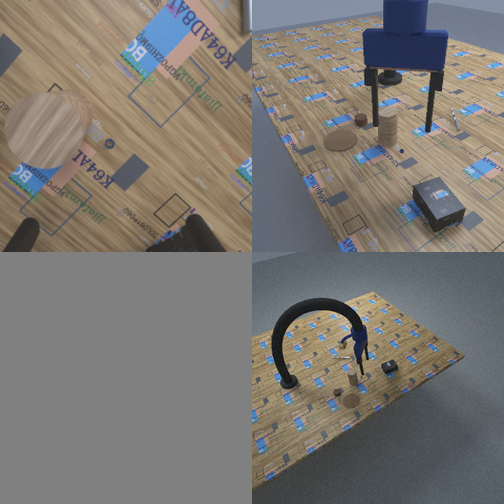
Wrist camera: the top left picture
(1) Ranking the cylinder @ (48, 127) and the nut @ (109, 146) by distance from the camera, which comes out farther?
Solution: The more distant is the nut.
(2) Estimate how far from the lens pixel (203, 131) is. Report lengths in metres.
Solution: That's 0.230 metres.
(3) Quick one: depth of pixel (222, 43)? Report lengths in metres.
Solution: The depth is 0.214 metres.
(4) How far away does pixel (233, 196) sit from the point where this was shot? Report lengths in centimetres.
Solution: Its depth is about 24.7 centimetres.
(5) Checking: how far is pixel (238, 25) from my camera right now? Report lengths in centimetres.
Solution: The camera is 21.2 centimetres from pixel (238, 25).
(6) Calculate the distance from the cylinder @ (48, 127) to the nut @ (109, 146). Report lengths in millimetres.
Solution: Best guess: 102 millimetres.
